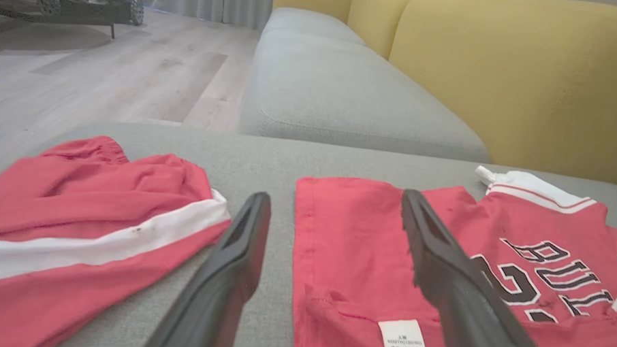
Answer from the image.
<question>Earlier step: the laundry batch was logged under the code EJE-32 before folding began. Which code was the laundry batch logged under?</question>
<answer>The laundry batch was logged under the code EJE-32.</answer>
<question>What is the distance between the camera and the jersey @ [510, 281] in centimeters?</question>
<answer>28.1</answer>
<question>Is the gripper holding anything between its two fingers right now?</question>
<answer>No, the gripper's fingers are open with nothing held between them.</answer>
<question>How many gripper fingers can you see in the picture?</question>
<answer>There are two gripper fingers in view.</answer>
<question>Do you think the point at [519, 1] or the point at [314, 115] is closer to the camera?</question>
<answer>point at [314, 115]</answer>
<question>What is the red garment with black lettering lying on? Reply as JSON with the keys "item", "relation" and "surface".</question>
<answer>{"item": "red garment with black lettering", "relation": "on", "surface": "grey cushioned seat"}</answer>
